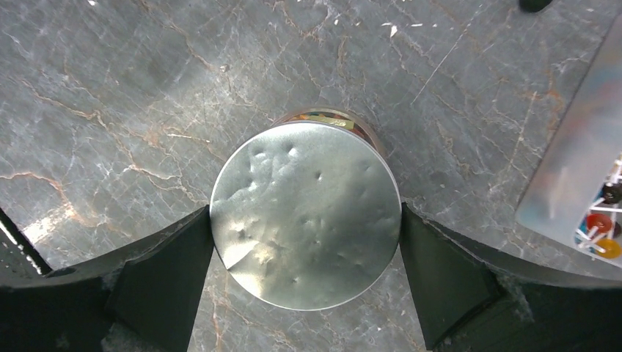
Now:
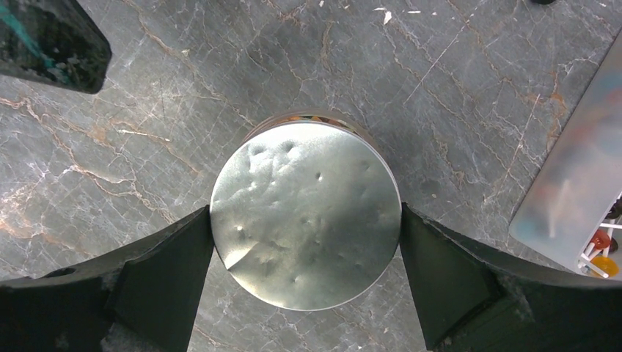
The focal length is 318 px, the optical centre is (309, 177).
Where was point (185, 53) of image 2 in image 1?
[223, 68]
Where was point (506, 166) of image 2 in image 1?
[509, 157]
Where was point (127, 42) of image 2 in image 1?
[177, 61]
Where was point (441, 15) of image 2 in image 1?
[440, 27]
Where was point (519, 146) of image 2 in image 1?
[520, 139]
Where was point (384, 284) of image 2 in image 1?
[399, 269]
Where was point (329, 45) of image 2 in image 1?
[344, 57]
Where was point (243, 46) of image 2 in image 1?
[271, 60]
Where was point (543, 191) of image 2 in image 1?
[544, 178]
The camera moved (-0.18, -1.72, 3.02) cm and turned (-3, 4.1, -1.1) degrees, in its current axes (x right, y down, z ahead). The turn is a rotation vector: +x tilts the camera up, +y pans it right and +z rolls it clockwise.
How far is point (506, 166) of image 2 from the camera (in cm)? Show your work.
Same point in image 1: (509, 157)
Lens distortion: small
With the camera's turn undone = (509, 157) rotated by (3, -4.1, 1.1) degrees = (480, 145)
Disparity in x = 480 - 506 = -26 px
Pixels from centre = 480 - 309 = 171 px
Depth = (focal length * move right - pixels from centre * move ahead) / disparity = (318 * (-0.18) - 171 * 3.02) / (-26) = (-57.24 - 516.42) / (-26) = -573.66 / (-26) = 22.1 cm
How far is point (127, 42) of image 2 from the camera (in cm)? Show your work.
Same point in image 1: (177, 61)
Lens distortion: small
With the camera's turn undone = (177, 61) rotated by (3, -4.1, 1.1) degrees = (149, 35)
Disparity in x = 149 - 127 = 22 px
Pixels from centre = 149 - 309 = -160 px
Depth = (focal length * move right - pixels from centre * move ahead) / disparity = (318 * (-0.18) - (-160) * 3.02) / 22 = (-57.24 - (-483.2)) / 22 = 425.96 / 22 = 19.4 cm
